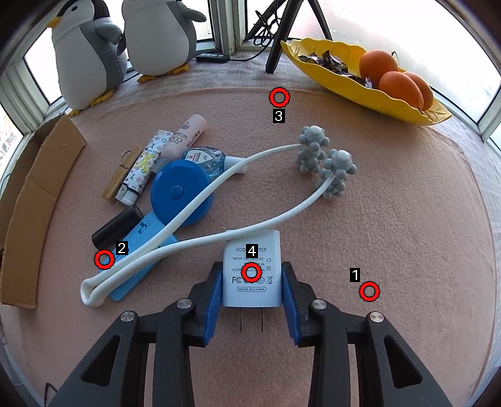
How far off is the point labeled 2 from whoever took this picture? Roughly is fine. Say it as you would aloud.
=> thirteen centimetres
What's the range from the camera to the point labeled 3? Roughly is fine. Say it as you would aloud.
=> twenty centimetres
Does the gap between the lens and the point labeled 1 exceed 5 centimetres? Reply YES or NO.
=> YES
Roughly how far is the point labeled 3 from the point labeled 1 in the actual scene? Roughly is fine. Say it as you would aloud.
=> twenty-three centimetres
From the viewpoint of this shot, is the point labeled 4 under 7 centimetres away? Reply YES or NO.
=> NO
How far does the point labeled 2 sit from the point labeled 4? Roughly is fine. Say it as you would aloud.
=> thirteen centimetres
